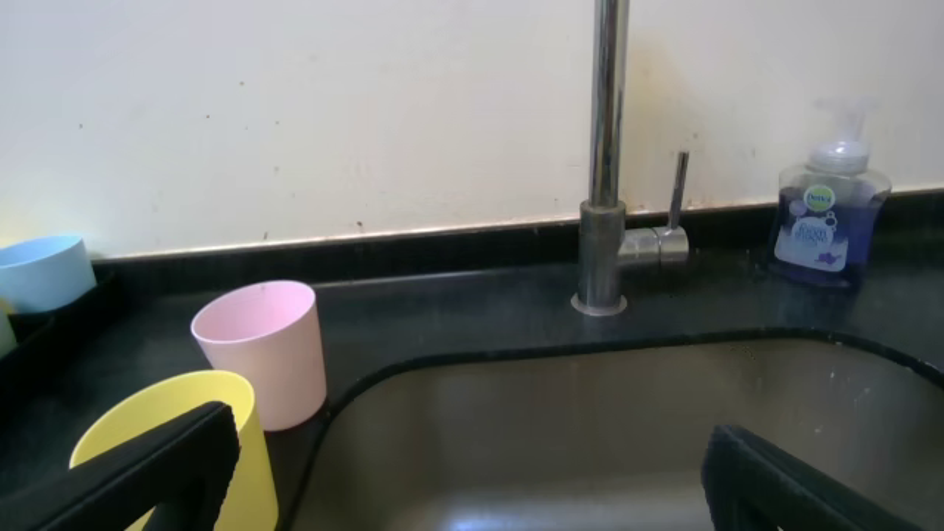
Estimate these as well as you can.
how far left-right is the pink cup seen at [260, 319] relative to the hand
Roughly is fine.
Left 15 cm

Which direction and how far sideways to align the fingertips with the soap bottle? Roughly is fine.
Right 29 cm

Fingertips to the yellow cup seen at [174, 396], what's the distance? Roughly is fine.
About 22 cm

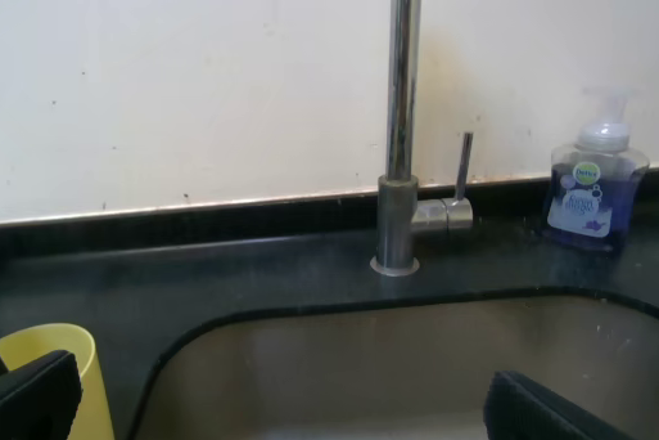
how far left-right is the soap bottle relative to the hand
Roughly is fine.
Right 29 cm

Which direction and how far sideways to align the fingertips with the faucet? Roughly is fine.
Right 11 cm

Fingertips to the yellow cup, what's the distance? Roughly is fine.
About 22 cm

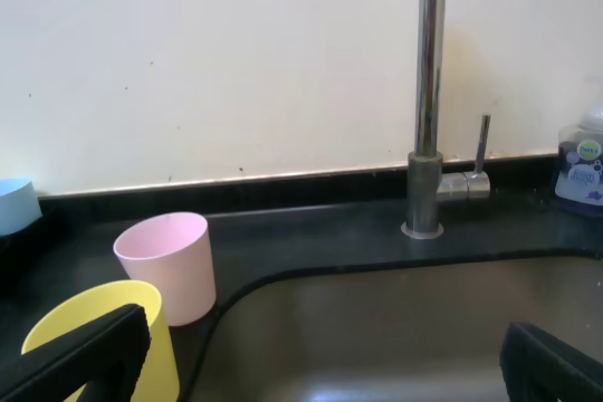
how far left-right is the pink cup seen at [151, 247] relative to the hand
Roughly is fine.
Left 16 cm

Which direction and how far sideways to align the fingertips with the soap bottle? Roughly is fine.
Right 29 cm

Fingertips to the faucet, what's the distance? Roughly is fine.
About 32 cm

